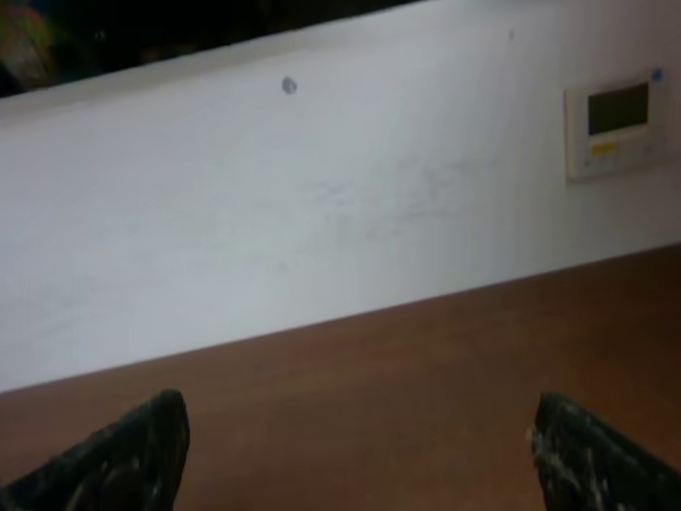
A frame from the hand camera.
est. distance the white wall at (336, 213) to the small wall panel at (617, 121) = 39.0 cm
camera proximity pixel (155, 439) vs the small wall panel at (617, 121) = pixel (155, 439)
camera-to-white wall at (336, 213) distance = 62.9 cm
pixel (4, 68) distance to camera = 58.3 cm
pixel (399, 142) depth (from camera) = 59.5 cm
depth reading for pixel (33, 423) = 62.3 cm
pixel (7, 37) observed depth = 57.0 cm
